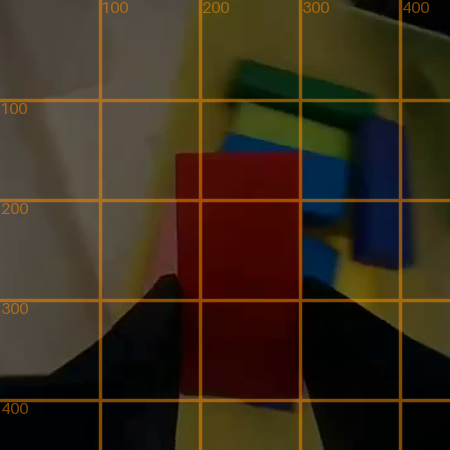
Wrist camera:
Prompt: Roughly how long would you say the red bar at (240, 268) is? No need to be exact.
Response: 0.06 meters.

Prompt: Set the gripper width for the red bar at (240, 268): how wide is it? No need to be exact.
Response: 0.03 meters.

